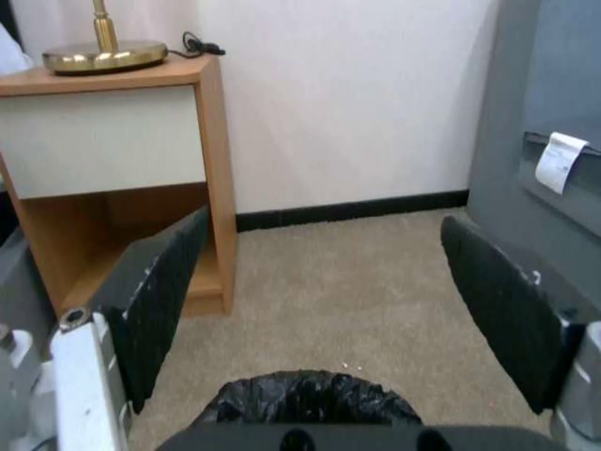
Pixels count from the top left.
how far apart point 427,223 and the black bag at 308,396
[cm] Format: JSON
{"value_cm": 87.0}
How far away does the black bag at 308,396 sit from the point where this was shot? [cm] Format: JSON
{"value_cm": 29.3}
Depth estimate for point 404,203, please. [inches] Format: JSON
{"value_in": 42.2}
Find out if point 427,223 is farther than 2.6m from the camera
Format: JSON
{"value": false}
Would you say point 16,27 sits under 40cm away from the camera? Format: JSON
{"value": false}
